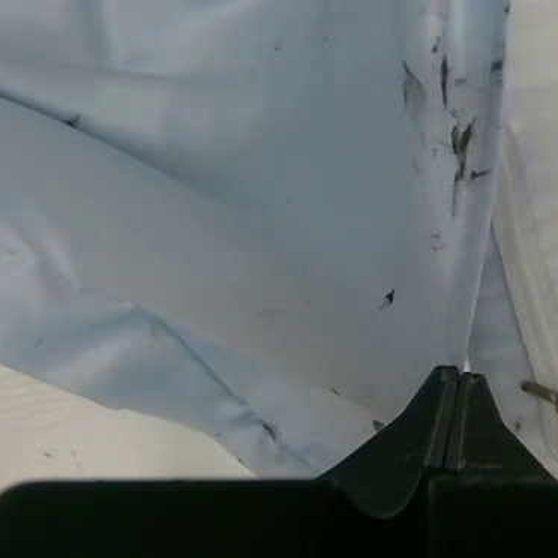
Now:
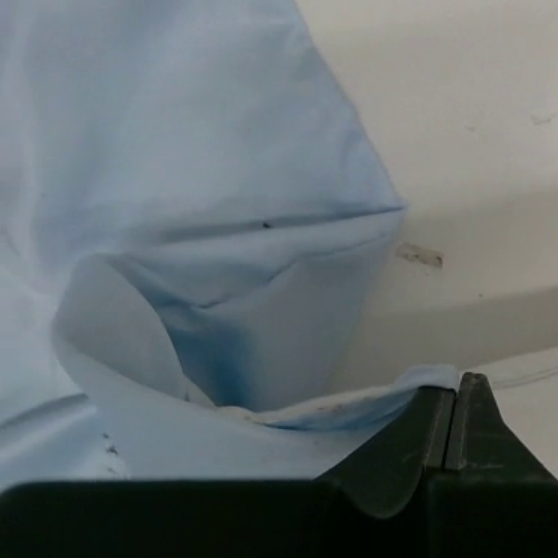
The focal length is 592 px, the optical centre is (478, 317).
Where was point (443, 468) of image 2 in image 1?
on the gripper
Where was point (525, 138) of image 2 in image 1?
out of view
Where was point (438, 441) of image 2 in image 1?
on the gripper
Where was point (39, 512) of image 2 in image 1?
on the gripper
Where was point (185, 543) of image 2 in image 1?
on the gripper
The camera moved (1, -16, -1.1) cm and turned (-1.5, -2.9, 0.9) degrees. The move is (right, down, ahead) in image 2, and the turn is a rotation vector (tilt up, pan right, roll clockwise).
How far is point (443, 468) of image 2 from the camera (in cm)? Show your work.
In image 1: it moves with the camera, so can't triangulate
Estimated depth ≈ 8.6 cm
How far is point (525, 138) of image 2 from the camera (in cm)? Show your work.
In image 1: out of view, so can't triangulate
Estimated depth ≈ 37.0 cm
